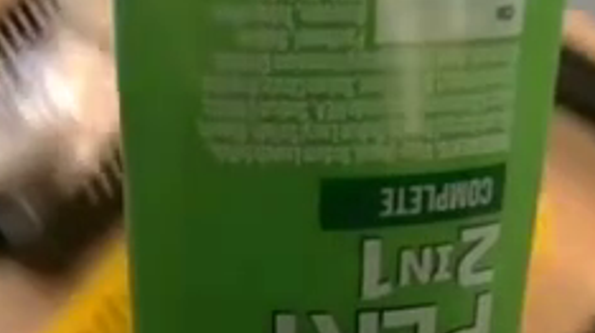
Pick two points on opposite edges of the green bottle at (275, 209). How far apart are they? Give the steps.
Actual span ~ 3.8 cm
Edges: (128, 209), (535, 209)
Span in pixels = 535 - 128 = 407 px
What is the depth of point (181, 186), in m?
0.07
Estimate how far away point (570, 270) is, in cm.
30.1
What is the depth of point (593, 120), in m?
0.32
